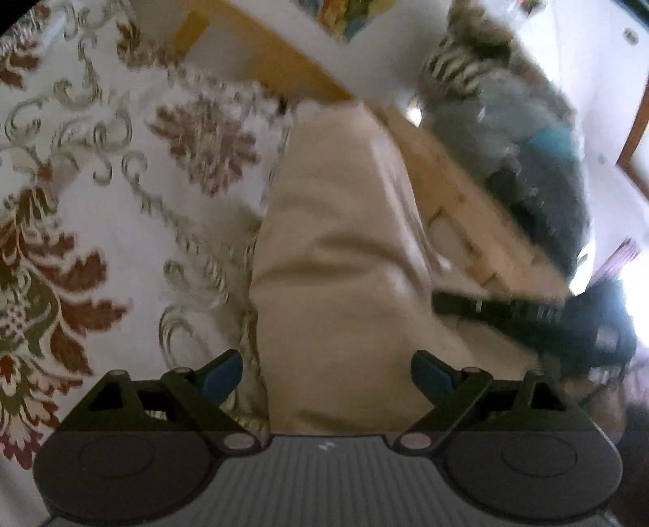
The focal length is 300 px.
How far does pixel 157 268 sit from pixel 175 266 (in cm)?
1.6

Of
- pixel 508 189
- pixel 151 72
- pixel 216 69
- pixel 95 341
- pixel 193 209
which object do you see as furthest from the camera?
pixel 508 189

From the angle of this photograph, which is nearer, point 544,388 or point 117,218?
point 544,388

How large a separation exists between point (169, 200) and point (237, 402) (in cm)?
18.3

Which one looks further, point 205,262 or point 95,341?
point 205,262

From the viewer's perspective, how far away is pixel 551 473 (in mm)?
38

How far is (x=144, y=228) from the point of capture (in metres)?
0.20

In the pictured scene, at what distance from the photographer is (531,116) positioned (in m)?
0.47

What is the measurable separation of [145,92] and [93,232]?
257 mm

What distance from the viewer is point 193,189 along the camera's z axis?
27.6cm

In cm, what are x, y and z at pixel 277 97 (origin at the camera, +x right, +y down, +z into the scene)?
(-10.5, -38.3, 53.6)

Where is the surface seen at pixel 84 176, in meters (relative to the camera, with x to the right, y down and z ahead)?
(-0.197, -0.085, 0.173)

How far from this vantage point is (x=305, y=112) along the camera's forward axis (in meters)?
0.54

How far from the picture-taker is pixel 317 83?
59.2 centimetres

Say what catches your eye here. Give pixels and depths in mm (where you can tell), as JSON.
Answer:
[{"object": "cream garment", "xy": [333, 251]}, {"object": "floral bedspread", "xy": [102, 170], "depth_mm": 191}]

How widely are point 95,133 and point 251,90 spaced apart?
0.38 meters

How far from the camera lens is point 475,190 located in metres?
0.61

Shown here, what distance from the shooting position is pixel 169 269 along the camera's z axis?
192mm
